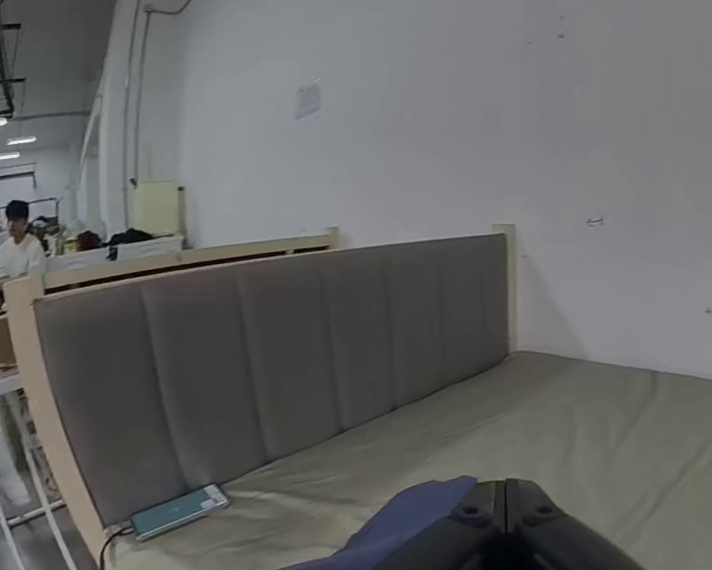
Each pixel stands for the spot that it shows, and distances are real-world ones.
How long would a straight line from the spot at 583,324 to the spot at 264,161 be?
196.1cm
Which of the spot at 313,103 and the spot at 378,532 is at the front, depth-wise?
The spot at 378,532
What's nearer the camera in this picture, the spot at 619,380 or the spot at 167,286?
The spot at 167,286
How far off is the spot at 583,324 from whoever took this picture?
107.5cm
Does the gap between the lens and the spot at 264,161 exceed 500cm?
No
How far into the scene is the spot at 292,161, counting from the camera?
219.0cm
